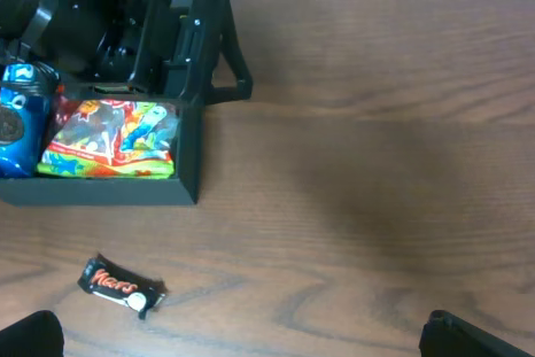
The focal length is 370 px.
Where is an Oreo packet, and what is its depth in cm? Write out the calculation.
Position in the image: (108, 281)
Edge pixels: (85, 268), (157, 303)
Apparent size = sqrt((157 - 85)**2 + (303 - 268)**2) = 80 px
Actual size ~ 8.2 cm
Depth = focal length * actual size / apparent size = 370 * 8.2 / 80 = 37.9 cm
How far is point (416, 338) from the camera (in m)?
0.338
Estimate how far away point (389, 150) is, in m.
0.394
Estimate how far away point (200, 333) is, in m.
0.353
